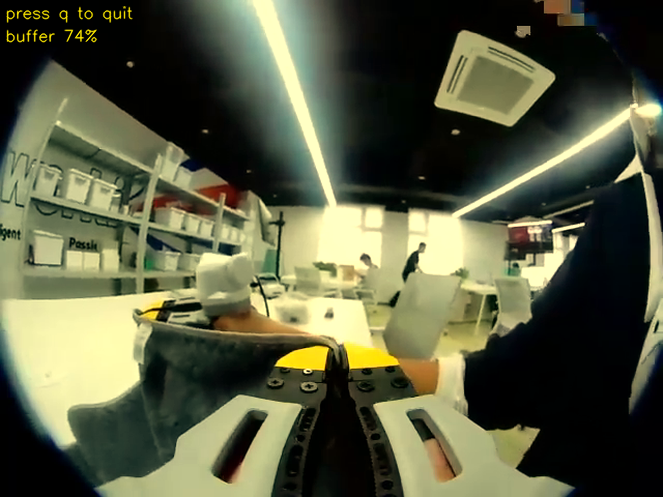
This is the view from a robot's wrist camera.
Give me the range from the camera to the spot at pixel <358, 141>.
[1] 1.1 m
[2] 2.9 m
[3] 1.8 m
[2]
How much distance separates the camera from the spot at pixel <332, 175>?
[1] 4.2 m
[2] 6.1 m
[1]
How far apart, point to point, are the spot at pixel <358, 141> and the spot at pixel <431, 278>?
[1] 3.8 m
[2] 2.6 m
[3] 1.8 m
[2]
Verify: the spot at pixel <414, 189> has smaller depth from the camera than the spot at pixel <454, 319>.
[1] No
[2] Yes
[1]
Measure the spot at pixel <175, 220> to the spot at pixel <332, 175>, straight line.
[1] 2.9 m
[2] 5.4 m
[1]
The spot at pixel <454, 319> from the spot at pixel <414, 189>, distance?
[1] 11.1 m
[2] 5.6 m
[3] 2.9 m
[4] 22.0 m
[3]
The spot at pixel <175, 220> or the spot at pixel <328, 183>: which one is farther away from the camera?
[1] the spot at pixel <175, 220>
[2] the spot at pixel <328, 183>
[2]
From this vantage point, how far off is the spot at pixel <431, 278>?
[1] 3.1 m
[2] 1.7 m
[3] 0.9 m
[3]
